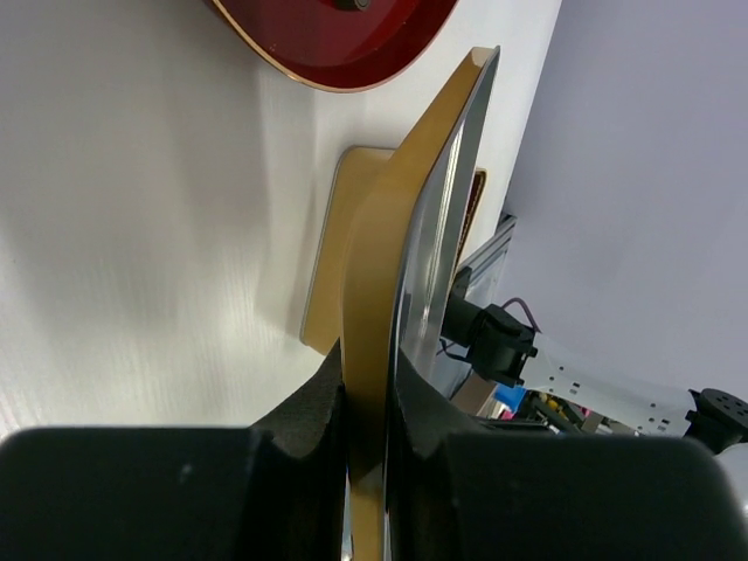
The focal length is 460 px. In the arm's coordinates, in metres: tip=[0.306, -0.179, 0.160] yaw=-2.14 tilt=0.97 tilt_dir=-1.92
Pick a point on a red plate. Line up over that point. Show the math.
Red plate: pixel (339, 46)
Where the gripper would land: (110, 206)
Gap right in the picture: about 0.167 m
Gap up in the picture: about 0.039 m
Picture right, in the arm's axes = (cos(yaw), sin(yaw)) = (cos(-2.14), sin(-2.14)) = (-0.539, -0.842)
Picture up, in the arm's axes = (-sin(yaw), cos(yaw)) = (0.842, -0.539)
Move = gap right * picture right + gap up * picture up = 0.167 * (-0.539, -0.842) + 0.039 * (0.842, -0.539) = (-0.057, -0.162) m
Goal = tip + move = (0.306, -0.179) + (-0.057, -0.162) = (0.249, -0.341) m
Length of the move = sqrt((-0.057)^2 + (-0.162)^2) = 0.172 m
Lined up already (within 0.02 m)? 0.172 >= 0.02, so no
